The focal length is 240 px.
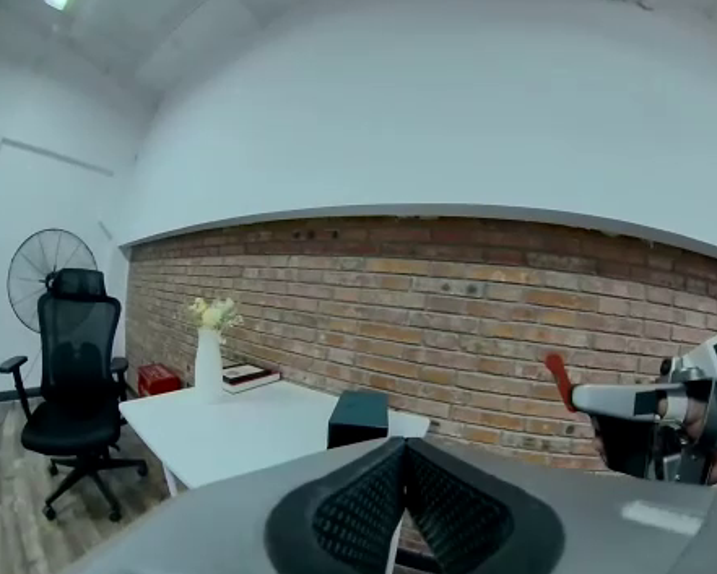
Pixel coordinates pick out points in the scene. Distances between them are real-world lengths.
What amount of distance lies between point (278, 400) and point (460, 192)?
89.5cm

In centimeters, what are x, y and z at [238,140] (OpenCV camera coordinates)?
(-63.6, -76.6, 117.3)

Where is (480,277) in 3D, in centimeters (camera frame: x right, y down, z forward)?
(38.7, -3.9, 72.7)

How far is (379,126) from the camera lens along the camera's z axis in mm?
797

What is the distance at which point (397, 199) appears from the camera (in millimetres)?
733

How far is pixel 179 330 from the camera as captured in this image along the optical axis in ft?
4.828

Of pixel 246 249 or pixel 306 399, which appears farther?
pixel 246 249

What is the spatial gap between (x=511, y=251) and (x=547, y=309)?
0.219 meters

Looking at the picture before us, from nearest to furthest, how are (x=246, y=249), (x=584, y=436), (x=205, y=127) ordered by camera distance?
(x=584, y=436)
(x=246, y=249)
(x=205, y=127)

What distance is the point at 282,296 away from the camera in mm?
1075

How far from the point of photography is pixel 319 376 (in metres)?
0.941

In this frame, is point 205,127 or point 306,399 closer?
point 306,399

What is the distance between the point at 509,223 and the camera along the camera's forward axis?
70.4 cm

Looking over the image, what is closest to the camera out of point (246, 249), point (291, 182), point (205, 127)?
point (291, 182)

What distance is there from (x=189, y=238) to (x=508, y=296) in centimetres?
183.4

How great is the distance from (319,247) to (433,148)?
56.5 centimetres

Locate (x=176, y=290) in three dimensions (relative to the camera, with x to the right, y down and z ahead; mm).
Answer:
(-1253, -8, 1540)

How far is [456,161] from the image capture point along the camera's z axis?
66.5 centimetres

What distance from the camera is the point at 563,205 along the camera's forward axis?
0.520m

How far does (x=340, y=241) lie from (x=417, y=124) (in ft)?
1.644

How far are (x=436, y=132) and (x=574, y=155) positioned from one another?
422 mm

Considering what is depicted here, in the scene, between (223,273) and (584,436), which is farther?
(223,273)

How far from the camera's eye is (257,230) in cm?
120.2
